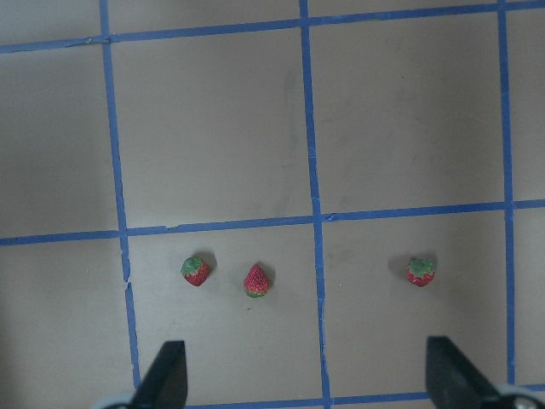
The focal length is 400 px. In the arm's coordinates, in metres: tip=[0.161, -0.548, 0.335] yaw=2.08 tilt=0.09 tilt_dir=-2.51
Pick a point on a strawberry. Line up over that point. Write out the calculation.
Strawberry: pixel (256, 281)
Where the gripper would land: (289, 248)
Gap right in the picture ≈ -0.041 m
Gap up in the picture ≈ -0.036 m
Picture right, in the arm's axes = (cos(yaw), sin(yaw)) = (cos(2.08), sin(2.08)) = (-0.487, 0.873)
Picture up, in the arm's axes = (-sin(yaw), cos(yaw)) = (-0.873, -0.487)
Move = gap right × picture right + gap up × picture up = -0.041 × (-0.487, 0.873) + (-0.036) × (-0.873, -0.487) = (0.051, -0.018) m
New position = tip + move = (0.161, -0.548) + (0.051, -0.018) = (0.212, -0.566) m
Length of the move = √(0.051² + (-0.018)²) = 0.054 m
Already lined up (within 0.02 m)? 0.054 ≥ 0.02, so no
